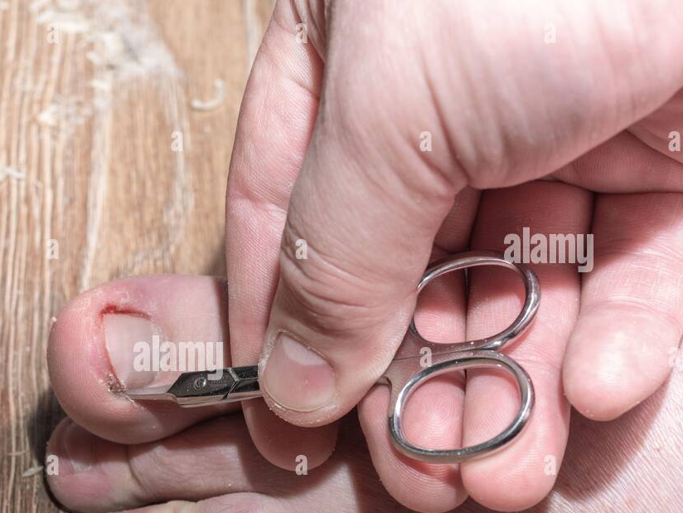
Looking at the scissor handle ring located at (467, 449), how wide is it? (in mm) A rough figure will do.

21 mm

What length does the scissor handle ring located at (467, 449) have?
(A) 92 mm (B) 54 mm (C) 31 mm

C

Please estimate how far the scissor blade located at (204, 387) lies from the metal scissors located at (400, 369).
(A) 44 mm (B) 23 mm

A

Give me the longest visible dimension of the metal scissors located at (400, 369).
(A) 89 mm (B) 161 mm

A

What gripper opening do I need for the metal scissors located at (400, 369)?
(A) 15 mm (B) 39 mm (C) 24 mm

B

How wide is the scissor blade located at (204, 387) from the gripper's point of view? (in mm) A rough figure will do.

7 mm

